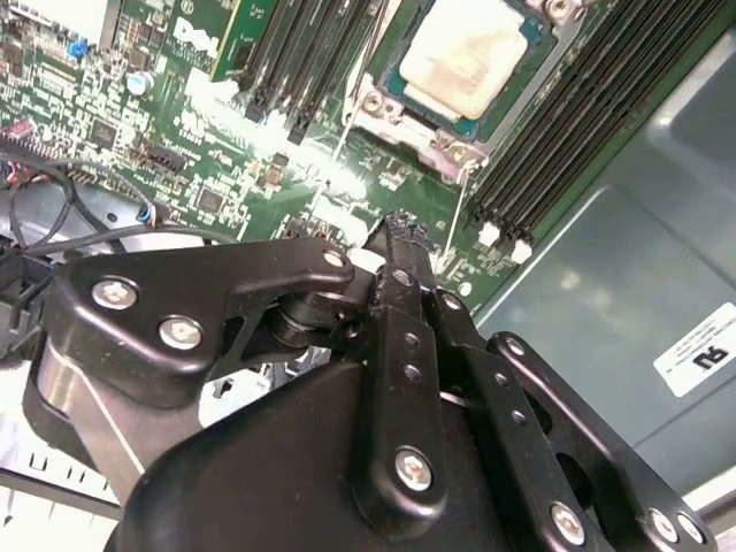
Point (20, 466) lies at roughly 23.2 centimeters from the camera.
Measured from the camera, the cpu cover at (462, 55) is 18.9 centimeters away.
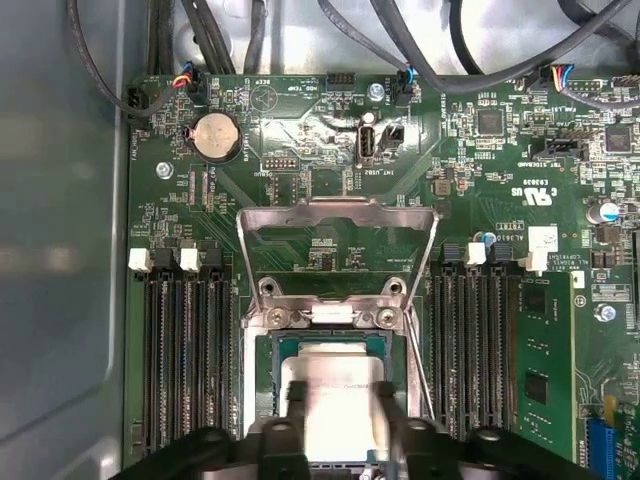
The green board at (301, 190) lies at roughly 17.6 centimeters from the camera.
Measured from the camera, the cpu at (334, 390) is 15.6 centimeters away.
